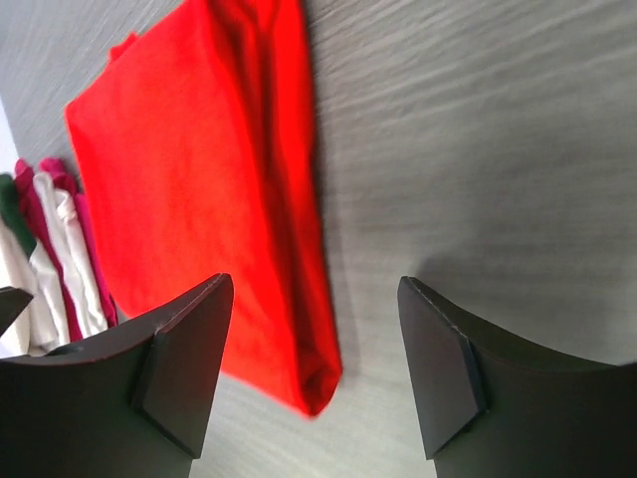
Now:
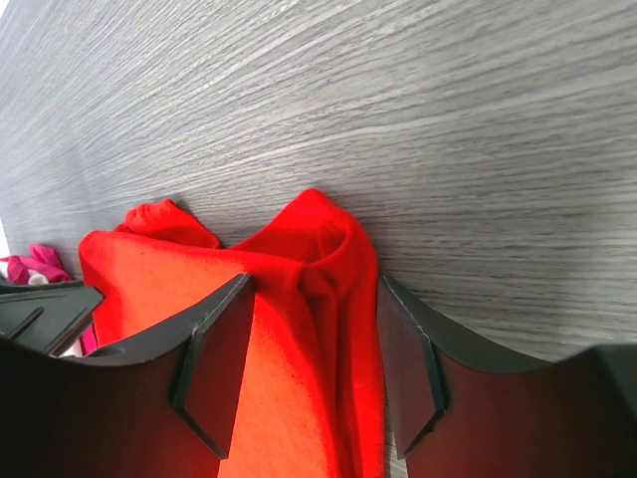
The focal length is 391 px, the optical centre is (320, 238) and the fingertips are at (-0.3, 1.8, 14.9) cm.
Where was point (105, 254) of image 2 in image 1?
[85, 107]
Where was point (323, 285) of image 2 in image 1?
[241, 15]
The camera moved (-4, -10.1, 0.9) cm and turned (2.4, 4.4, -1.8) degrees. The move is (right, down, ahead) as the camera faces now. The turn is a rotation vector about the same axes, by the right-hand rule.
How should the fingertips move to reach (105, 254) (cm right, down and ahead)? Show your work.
Same point in image 1: (85, 107)
Lens distortion: small
Corrected for the turn = (85, 107) rotated by (-2.4, -4.4, 1.8) degrees = (50, 111)
Shift in y = 111 - 254 = -143 px
Pixels from centre = 111 - 238 = -127 px
Depth = (focal length × move down - pixels from centre × move ahead) / shift = (391 × (-10.1) - (-127) × 0.9) / (-143) = (-3949.1 - (-114.3)) / (-143) = -3834.8 / (-143) = 26.8 cm
Right of the camera = (x - centre x) × depth / focal length = (105 - 320) × 26.8 / 391 = -14.7 cm
Down from the camera = (y - centre y) × depth / focal length = (254 - 238) × 26.8 / 391 = 1.1 cm
From the fingertips = (right, down, depth) - fingertips = (-14.7, 1.1, 26.8) - (-0.3, 1.8, 14.9) = (-14.4, -0.7, 11.9) cm
Between the fingers? no
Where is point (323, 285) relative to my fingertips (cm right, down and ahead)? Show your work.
Same point in image 1: (241, 15)
Lens distortion: small
Corrected for the turn = (241, 15) rotated by (-2.4, -4.4, 1.8) degrees = (218, 30)
Shift in y = 30 - 285 = -255 px
Pixels from centre = 30 - 238 = -208 px
Depth = (focal length × move down - pixels from centre × move ahead) / shift = (391 × (-10.1) - (-208) × 0.9) / (-255) = (-3949.1 - (-187.2)) / (-255) = -3761.9 / (-255) = 14.8 cm
Right of the camera = (x - centre x) × depth / focal length = (323 - 320) × 14.8 / 391 = 0.1 cm
Down from the camera = (y - centre y) × depth / focal length = (285 - 238) × 14.8 / 391 = 1.8 cm
From the fingertips = (right, down, depth) - fingertips = (0.1, 1.8, 14.8) - (-0.3, 1.8, 14.9) = (0.4, 0.0, -0.1) cm
Between the fingers? yes
